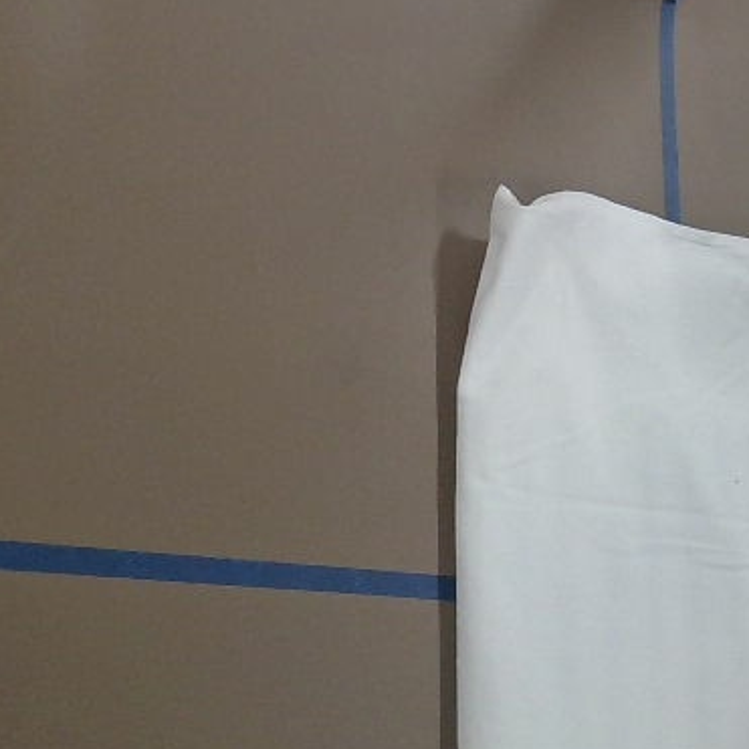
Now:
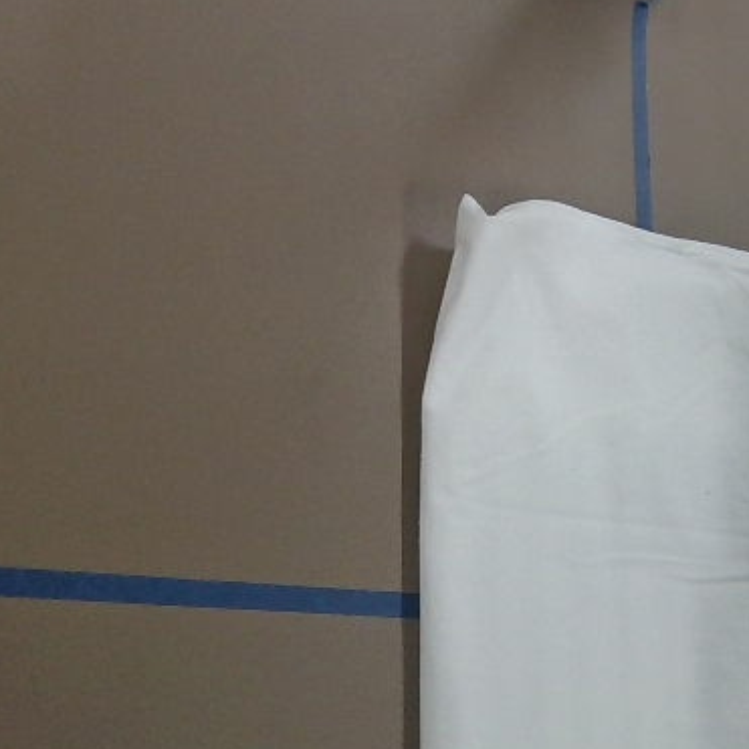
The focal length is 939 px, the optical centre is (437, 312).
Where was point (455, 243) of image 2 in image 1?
[489, 233]
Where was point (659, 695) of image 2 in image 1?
[688, 679]
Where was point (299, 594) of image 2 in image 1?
[339, 575]
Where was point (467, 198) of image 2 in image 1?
[502, 189]
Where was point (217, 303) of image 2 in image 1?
[258, 291]
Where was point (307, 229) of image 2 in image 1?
[345, 218]
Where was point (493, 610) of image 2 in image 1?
[527, 593]
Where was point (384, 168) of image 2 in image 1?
[419, 160]
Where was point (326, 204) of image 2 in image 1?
[363, 195]
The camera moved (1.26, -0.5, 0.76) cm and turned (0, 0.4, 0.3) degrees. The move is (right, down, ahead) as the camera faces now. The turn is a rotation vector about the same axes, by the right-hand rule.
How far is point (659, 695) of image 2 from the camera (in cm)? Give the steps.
Same point in image 1: (688, 679)
Lens distortion: small
Corrected for the turn = (688, 679) rotated by (0, -0.4, -0.3) degrees = (683, 677)
Shift in x = 683 - 659 = 24 px
Pixels from centre = 683 - 437 = 246 px
Depth = (focal length * move right - pixels from centre * move ahead) / shift = (939 * 1.26 - 246 * 0.76) / 24 = (1183.14 - 186.96) / 24 = 996.18 / 24 = 41.5 cm
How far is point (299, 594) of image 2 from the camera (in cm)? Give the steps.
Same point in image 1: (339, 575)
Lens distortion: small
Corrected for the turn = (339, 575) rotated by (0, -0.4, -0.3) degrees = (334, 576)
Shift in x = 334 - 299 = 35 px
Pixels from centre = 334 - 437 = -103 px
Depth = (focal length * move right - pixels from centre * move ahead) / shift = (939 * 1.26 - (-103) * 0.76) / 35 = (1183.14 - (-78.28)) / 35 = 1261.42 / 35 = 36.0 cm
